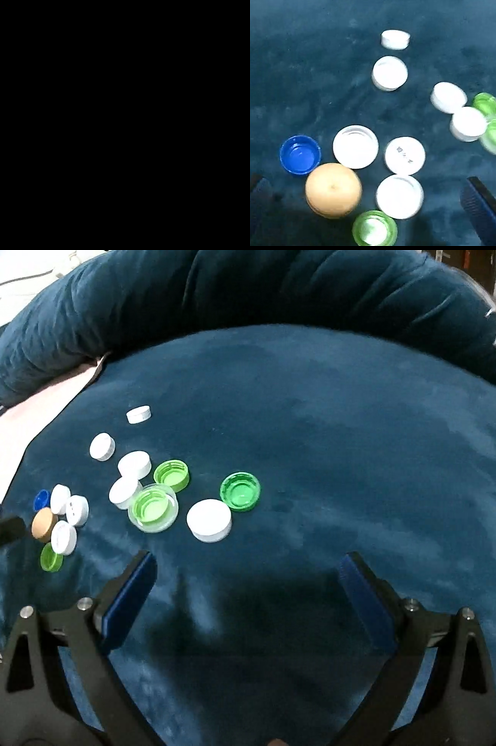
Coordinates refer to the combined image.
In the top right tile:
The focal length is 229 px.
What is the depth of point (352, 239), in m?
0.144
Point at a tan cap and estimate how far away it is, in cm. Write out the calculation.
Location: (334, 195)
Edge pixels: (306, 179), (359, 203)
Span in the image = sqrt((359 - 306)^2 + (203 - 179)^2) = 58 px
Real span ≈ 3.9 cm
Depth = focal length * real span / span in the image = 229 * 3.9 / 58 = 15.4 cm
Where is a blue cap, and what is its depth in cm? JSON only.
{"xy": [299, 155], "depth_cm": 16.3}
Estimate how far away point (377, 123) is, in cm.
18.7
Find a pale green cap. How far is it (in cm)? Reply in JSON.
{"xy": [374, 230], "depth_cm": 14.2}
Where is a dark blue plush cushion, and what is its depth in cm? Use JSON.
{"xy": [313, 52], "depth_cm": 22.5}
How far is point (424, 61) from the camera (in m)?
0.237
